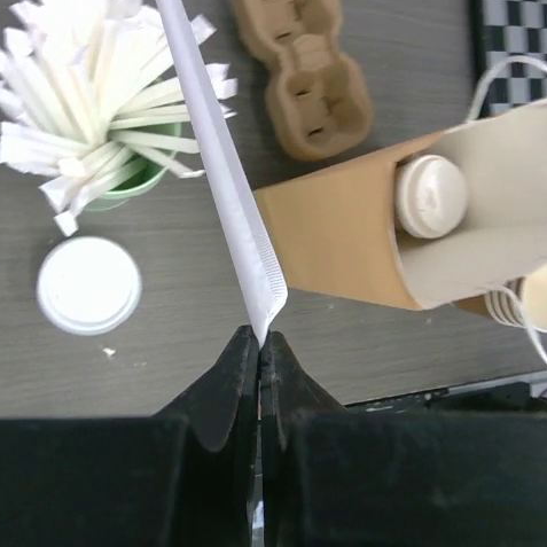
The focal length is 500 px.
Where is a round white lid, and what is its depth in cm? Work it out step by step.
Position in the image: (88, 283)
Endpoints: (38, 279), (140, 292)
Size in the image = sqrt((140 - 38)^2 + (292 - 279)^2) = 103 px
Physical size: about 9.2 cm
Depth = focal length * physical size / size in the image = 500 * 9.2 / 103 = 44.7 cm
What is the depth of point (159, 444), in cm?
3.3
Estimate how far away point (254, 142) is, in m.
0.574
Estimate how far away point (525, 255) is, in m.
0.416
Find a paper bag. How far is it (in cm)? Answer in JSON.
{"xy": [524, 154], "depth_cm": 46.2}
